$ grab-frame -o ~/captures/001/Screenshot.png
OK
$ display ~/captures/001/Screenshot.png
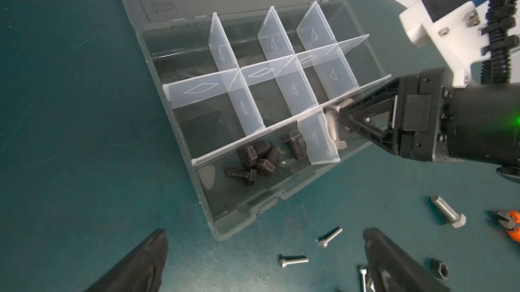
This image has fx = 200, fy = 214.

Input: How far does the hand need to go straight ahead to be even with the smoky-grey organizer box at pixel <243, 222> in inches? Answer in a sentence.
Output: In the gripper's forward direction, the gap from the tips to the smoky-grey organizer box at pixel <243, 222> measures 2.4 inches.
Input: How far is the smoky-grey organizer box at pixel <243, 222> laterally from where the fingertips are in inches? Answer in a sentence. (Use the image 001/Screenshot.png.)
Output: The left-right offset of the smoky-grey organizer box at pixel <243, 222> with respect to the end effector is 0.7 inches left.
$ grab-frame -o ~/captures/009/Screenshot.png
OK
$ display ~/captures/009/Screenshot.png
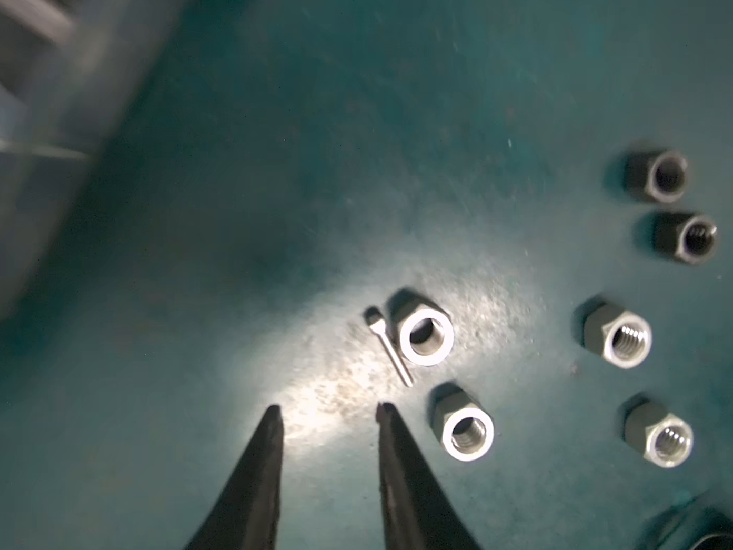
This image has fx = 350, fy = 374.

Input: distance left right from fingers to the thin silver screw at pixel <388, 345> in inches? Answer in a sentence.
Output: The TCP must translate sideways to align with the thin silver screw at pixel <388, 345>, by 1.1 inches right.
